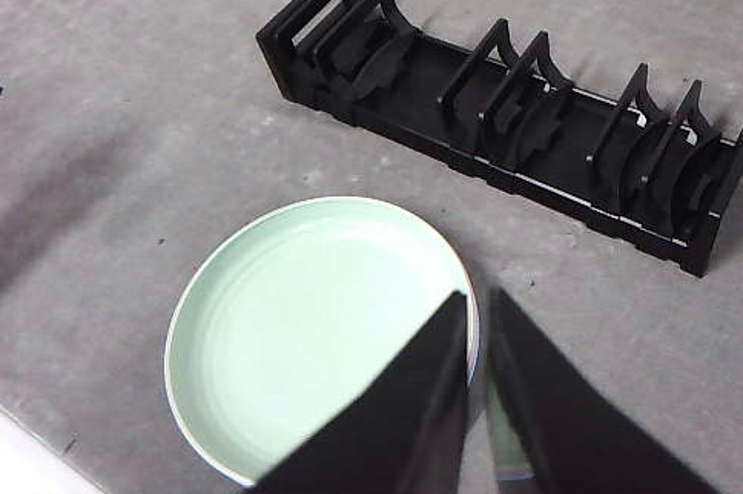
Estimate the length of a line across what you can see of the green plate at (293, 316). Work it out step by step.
Real size ≈ 21.1 cm
Edge pixels: (168, 393), (455, 253)
Size in the image = sqrt((455 - 168)^2 + (393 - 253)^2) = 319 px
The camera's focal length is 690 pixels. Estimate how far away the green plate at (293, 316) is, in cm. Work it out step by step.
Depth = focal length * real size / size in the image = 690 * 21.1 / 319 = 45.6 cm
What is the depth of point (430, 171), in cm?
58.0
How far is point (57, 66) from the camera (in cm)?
70.9
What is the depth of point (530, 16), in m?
0.687
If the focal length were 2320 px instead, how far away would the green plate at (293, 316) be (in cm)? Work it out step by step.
Depth = focal length * real size / size in the image = 2320 * 21.1 / 319 = 153.5 cm
